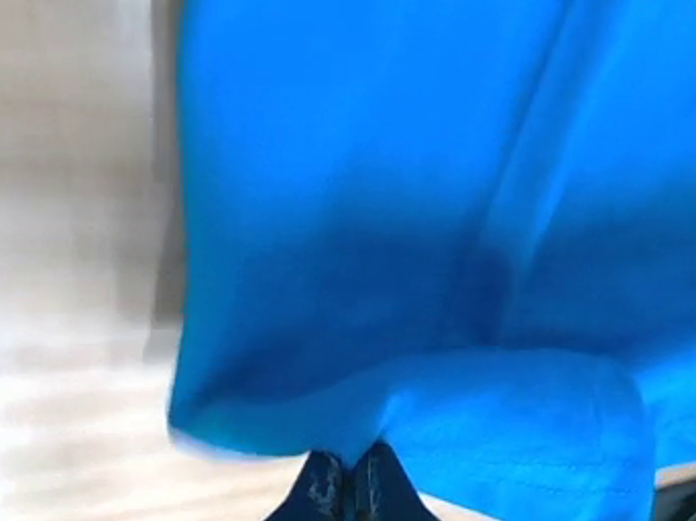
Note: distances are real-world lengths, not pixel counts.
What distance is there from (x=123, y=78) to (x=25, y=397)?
3.11 inches

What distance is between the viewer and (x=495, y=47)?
175 millimetres

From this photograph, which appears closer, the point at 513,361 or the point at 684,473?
the point at 513,361

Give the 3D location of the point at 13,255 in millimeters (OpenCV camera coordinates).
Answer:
(-65, -1, 158)

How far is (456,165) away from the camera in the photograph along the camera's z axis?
0.618 feet

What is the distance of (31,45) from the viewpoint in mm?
137

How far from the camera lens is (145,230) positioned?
0.17m

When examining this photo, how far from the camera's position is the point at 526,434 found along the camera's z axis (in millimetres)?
164

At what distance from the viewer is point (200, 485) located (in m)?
0.23

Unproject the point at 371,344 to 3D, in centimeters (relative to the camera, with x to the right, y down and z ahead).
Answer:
(0.6, 2.1, 19.6)

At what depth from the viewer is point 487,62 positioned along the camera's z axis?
0.579 feet

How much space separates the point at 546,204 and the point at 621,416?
2.32 inches

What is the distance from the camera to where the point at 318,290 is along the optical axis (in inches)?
7.28

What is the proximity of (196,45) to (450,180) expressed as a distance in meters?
0.07

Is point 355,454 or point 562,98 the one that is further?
point 562,98

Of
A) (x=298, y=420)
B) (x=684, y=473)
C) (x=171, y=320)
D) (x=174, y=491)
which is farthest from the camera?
(x=684, y=473)

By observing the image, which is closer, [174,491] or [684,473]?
[174,491]

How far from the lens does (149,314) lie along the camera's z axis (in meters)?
0.18

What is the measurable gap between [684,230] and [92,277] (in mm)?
172

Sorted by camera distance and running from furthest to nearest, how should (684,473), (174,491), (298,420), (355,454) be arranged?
1. (684,473)
2. (174,491)
3. (298,420)
4. (355,454)

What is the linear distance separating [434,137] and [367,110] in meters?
0.02

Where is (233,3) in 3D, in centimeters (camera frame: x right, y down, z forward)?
(-2.0, -4.4, 14.4)

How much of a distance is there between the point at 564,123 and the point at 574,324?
5.8cm
